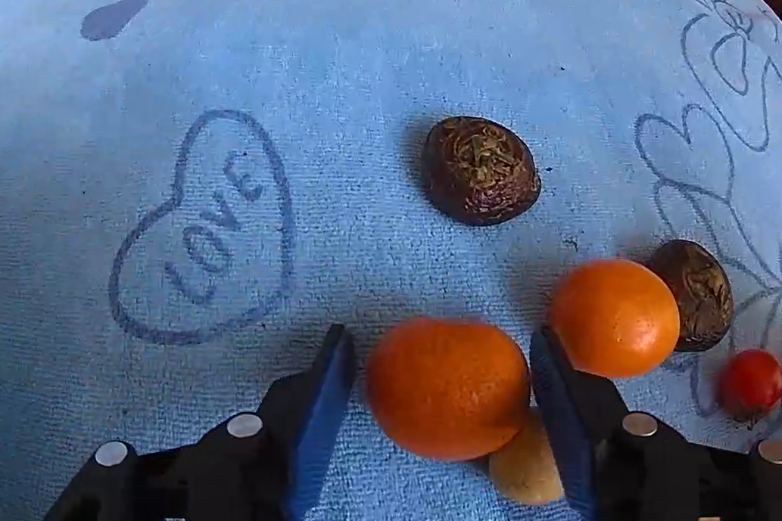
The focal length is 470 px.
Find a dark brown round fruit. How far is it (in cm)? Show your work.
Location: (479, 171)
Opposite edges: (424, 176), (534, 163)
Span in the image = √((534 − 424)² + (176 − 163)²) = 111 px
Real span ≈ 3.7 cm
Depth = focal length × real span ÷ span in the image = 470 × 3.7 ÷ 111 = 15.7 cm
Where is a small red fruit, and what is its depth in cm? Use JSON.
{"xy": [752, 379], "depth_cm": 13.5}
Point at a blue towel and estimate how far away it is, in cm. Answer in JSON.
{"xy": [176, 72], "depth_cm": 15.4}
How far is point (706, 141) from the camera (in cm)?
22.2
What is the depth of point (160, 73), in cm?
15.1
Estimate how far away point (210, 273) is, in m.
0.125
